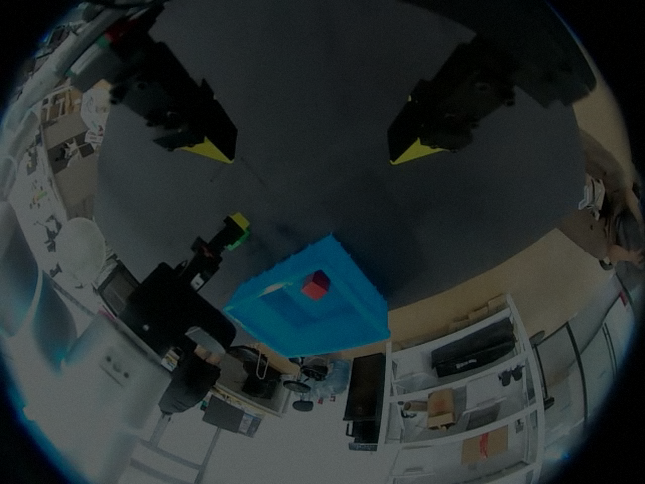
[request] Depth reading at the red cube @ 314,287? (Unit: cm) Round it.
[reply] 29
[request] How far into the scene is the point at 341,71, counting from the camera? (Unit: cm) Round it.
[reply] 17
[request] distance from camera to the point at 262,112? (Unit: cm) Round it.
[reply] 21
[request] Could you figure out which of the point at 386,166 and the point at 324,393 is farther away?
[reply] point at 324,393
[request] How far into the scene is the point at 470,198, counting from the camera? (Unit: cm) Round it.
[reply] 21
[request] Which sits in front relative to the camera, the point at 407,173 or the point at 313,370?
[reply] point at 407,173
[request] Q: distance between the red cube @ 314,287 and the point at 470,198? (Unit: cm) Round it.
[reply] 24
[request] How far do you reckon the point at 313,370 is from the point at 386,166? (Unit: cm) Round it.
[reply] 194
